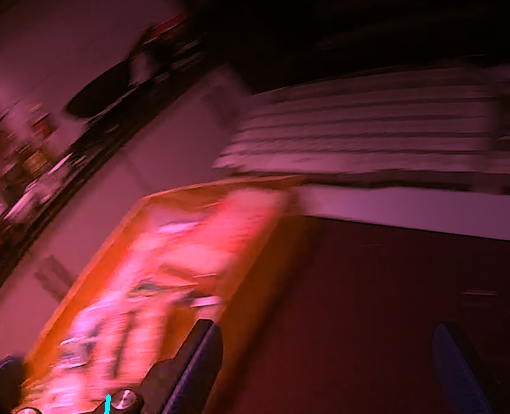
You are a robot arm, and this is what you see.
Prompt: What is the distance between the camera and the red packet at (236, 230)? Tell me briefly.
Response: Roughly 24.4cm from the viewpoint.

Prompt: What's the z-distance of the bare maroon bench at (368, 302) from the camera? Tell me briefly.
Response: The camera is 19.9cm from the bare maroon bench at (368, 302).

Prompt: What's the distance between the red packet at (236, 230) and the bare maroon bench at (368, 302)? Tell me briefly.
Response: Approximately 9.7cm.

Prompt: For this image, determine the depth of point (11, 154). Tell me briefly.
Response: I'd say 109.4cm.

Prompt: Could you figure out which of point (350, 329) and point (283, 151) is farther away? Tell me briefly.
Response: Point (283, 151), I'd say.

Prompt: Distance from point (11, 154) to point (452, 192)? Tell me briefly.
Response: Around 134.2cm, point to point.

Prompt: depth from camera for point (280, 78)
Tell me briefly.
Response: Roughly 41.4cm.

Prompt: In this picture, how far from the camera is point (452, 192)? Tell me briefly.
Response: Maybe 21.3cm.

